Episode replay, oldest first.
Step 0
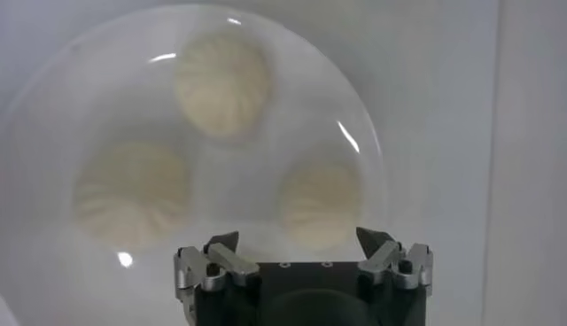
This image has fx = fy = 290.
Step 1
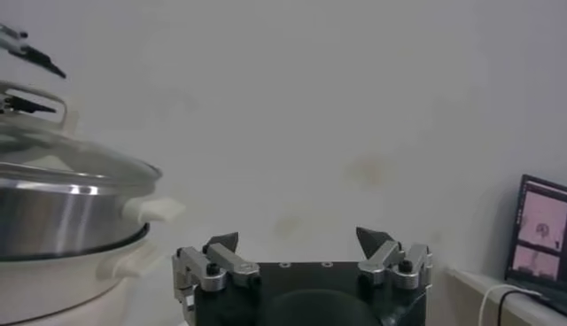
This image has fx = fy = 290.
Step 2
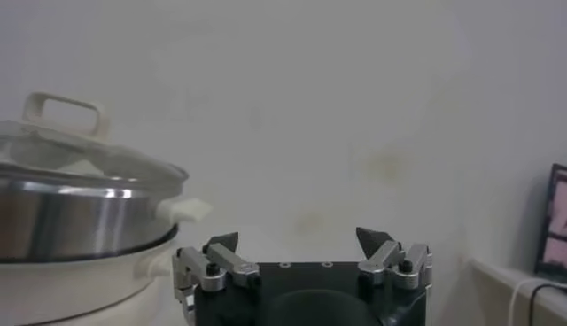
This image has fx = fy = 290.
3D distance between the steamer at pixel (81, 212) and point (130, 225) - 45 mm
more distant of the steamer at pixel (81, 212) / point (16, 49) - point (16, 49)
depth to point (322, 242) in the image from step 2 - 694 mm
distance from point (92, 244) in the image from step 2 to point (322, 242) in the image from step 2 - 521 mm
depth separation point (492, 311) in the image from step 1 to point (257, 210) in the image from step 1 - 162 mm
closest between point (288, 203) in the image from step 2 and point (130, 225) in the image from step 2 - point (130, 225) in the image from step 2
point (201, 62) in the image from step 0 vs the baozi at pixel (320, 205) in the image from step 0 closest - point (201, 62) in the image from step 0
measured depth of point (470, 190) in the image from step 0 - 364 mm
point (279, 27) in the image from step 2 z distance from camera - 681 mm
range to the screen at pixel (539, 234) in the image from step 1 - 665 mm
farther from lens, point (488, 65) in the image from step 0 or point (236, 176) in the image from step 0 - point (488, 65) in the image from step 0
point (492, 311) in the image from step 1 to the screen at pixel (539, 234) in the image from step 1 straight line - 272 mm
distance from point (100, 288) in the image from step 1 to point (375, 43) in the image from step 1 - 703 mm
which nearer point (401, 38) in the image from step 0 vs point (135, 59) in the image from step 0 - point (135, 59) in the image from step 0
